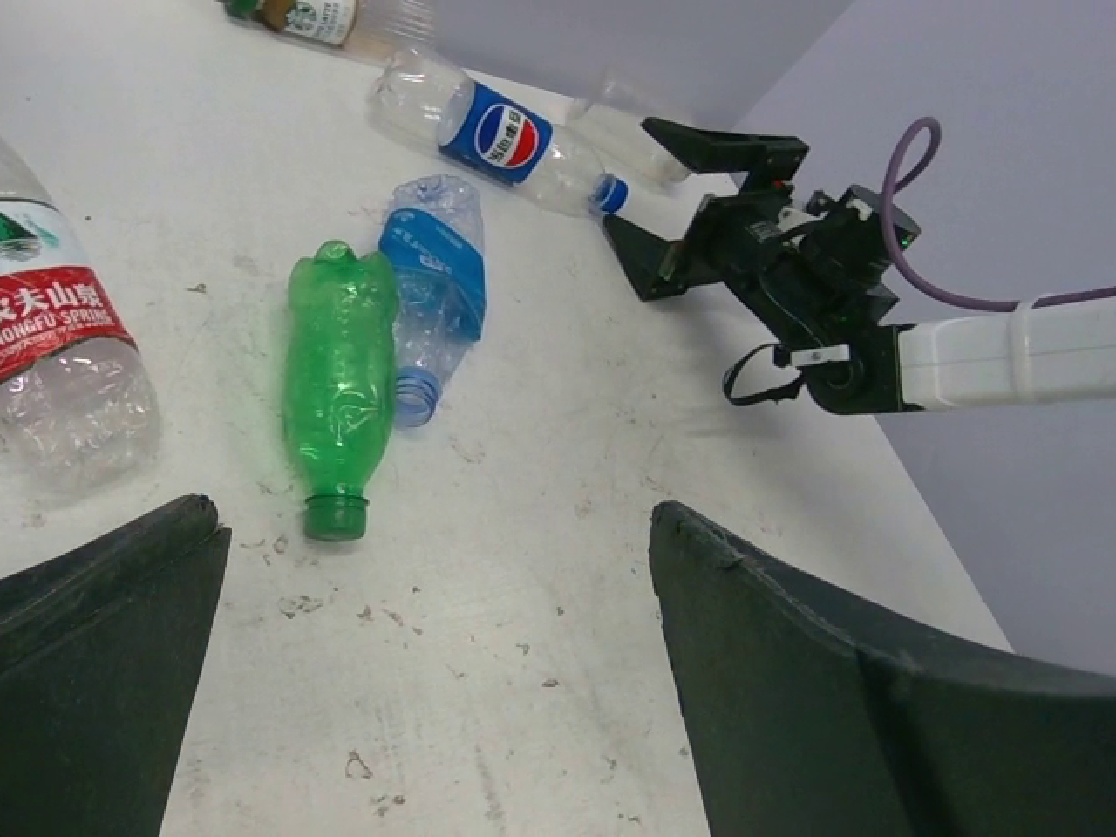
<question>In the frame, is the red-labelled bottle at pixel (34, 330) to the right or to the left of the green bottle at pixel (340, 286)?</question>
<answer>left</answer>
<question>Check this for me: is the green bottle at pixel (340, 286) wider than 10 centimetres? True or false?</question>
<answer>False</answer>
